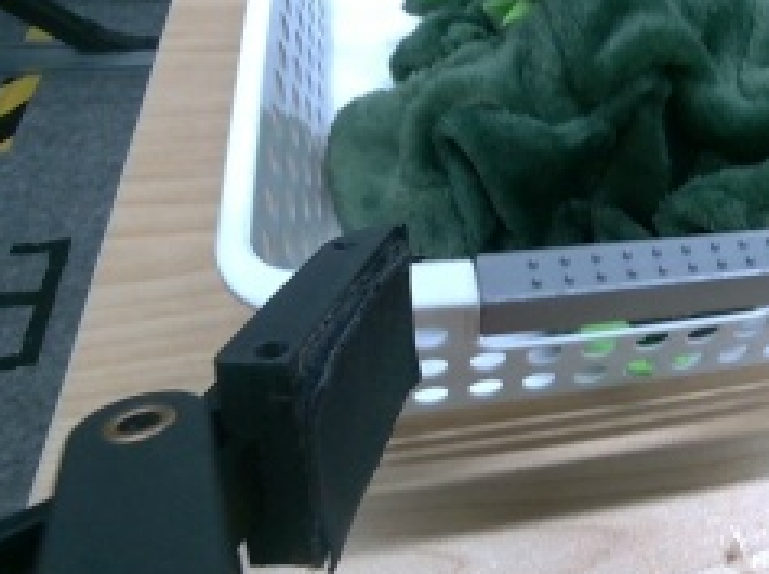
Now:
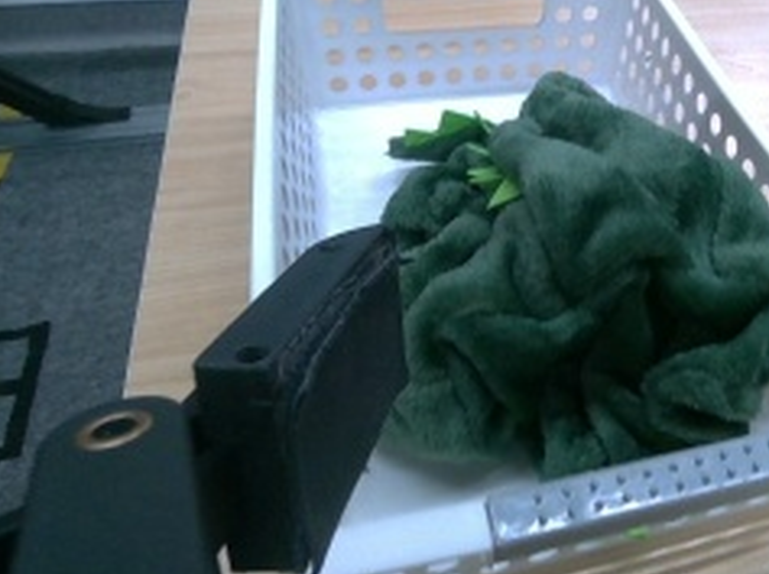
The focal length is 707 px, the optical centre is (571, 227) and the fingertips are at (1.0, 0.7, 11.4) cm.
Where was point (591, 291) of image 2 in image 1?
[605, 96]
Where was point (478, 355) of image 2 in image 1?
[479, 154]
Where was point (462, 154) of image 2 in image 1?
out of view
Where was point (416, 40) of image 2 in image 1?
out of view
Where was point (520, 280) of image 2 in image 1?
[530, 82]
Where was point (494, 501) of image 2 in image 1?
[484, 262]
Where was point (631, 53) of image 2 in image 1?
out of view
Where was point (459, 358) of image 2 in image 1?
[459, 160]
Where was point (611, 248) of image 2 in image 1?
[630, 47]
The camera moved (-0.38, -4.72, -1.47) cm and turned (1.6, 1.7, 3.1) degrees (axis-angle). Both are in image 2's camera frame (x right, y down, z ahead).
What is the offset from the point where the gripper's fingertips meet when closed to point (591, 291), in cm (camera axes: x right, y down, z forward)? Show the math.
In image 1: (605, 96)
Lens distortion: small
Corrected for the turn = (605, 96) rotated by (-1.6, -1.7, -3.1) degrees = (577, 115)
Disparity in y = 115 - 291 = -176 px
Pixels from centre = 115 - 227 = -112 px
Depth = (focal length · move down - pixels from centre · move ahead) / disparity = (707 · (-4.72) - (-112) · (-1.47)) / (-176) = (-3337.04 - 164.64) / (-176) = -3501.68 / (-176) = 19.9 cm
Right of the camera = (x - centre x) · depth / focal length = (591 - 571) · 19.9 / 707 = 0.6 cm
Down from the camera = (y - centre y) · depth / focal length = (291 - 227) · 19.9 / 707 = 1.8 cm
From the fingertips = (right, down, depth) - fingertips = (0.6, 1.8, 19.9) - (1.0, 0.7, 11.4) = (-0.4, 1.1, 8.5) cm
Is that point where the fingertips would close? no
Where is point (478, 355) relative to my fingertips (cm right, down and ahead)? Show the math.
In image 1: (479, 154)
Lens distortion: small
Corrected for the turn = (479, 154) rotated by (-1.6, -1.7, -3.1) degrees = (455, 179)
Disparity in y = 179 - 355 = -176 px
Pixels from centre = 179 - 227 = -48 px
Depth = (focal length · move down - pixels from centre · move ahead) / disparity = (707 · (-4.72) - (-48) · (-1.47)) / (-176) = (-3337.04 - 70.56) / (-176) = -3407.6 / (-176) = 19.4 cm
Right of the camera = (x - centre x) · depth / focal length = (478 - 571) · 19.4 / 707 = -2.6 cm
Down from the camera = (y - centre y) · depth / focal length = (355 - 227) · 19.4 / 707 = 3.5 cm
From the fingertips = (right, down, depth) - fingertips = (-2.6, 3.5, 19.4) - (1.0, 0.7, 11.4) = (-3.6, 2.8, 8.0) cm
Is that point where the fingertips would close? no
